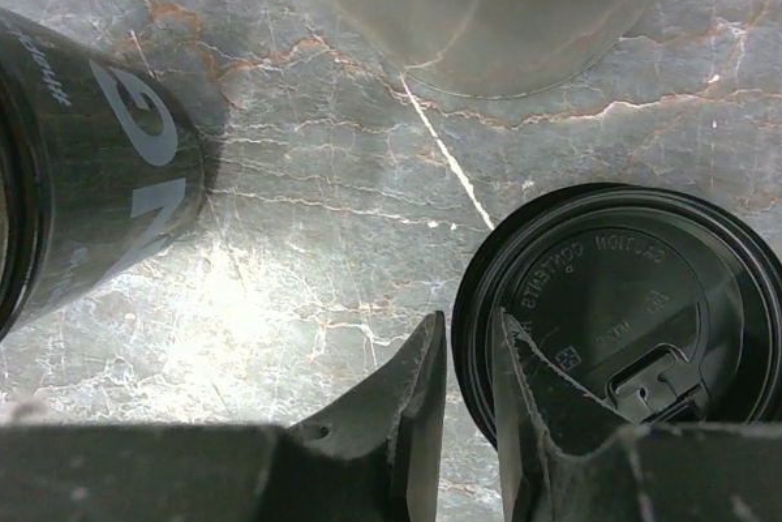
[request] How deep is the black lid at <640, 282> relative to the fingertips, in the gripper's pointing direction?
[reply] 2 cm.
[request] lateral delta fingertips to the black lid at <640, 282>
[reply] Right: 5 cm.
